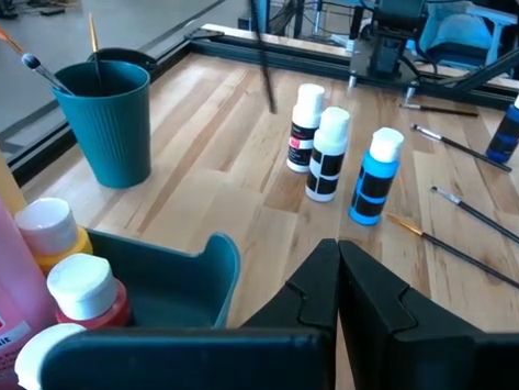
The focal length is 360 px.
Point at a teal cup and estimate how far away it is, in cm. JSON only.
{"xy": [108, 109], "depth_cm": 29.9}
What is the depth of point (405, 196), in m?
0.418
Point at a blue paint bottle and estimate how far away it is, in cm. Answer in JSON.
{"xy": [381, 159], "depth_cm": 32.2}
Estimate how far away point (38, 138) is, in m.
0.382
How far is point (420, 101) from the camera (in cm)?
62.8
